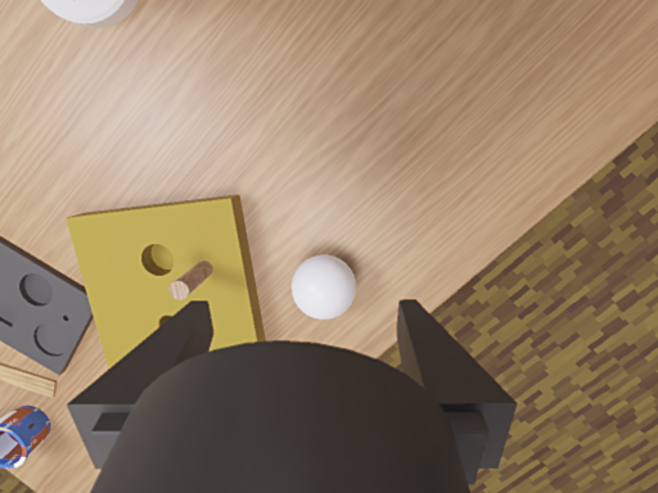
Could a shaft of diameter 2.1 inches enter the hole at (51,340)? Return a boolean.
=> False
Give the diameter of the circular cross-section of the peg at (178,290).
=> 0.6 inches
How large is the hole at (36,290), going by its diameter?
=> 1.4 inches
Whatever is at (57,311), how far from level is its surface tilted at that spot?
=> 1 deg
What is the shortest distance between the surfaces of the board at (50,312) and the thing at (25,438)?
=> 2.4 inches
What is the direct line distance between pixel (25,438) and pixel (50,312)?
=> 5.3 inches
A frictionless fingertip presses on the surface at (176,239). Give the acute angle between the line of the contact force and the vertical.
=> 0 deg
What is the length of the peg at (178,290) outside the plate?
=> 2.2 inches
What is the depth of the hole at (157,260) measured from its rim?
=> 0.8 inches
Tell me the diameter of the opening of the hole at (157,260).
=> 1.2 inches
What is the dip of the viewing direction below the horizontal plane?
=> 74 deg
